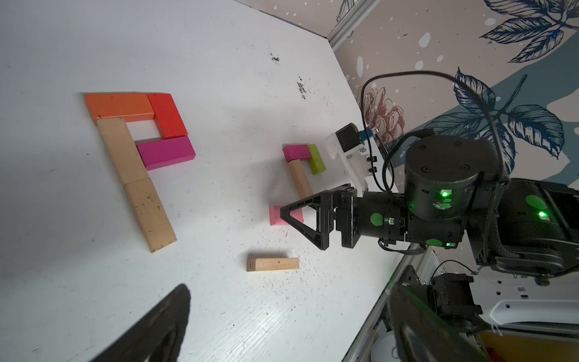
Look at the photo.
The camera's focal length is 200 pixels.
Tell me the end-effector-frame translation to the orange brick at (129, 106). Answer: Left by 0.191 m, up by 0.049 m and forward by 0.193 m.
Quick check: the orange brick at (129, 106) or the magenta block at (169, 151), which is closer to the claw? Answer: The magenta block.
